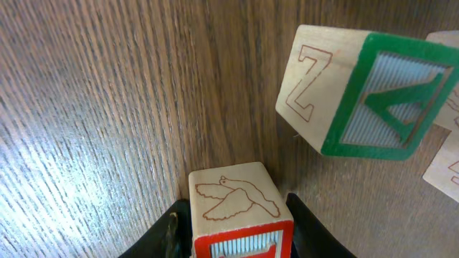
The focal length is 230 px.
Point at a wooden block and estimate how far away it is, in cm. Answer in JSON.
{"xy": [241, 216], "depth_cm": 7.1}
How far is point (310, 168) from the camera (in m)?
0.103
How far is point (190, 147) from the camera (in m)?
0.086
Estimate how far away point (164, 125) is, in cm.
8.0
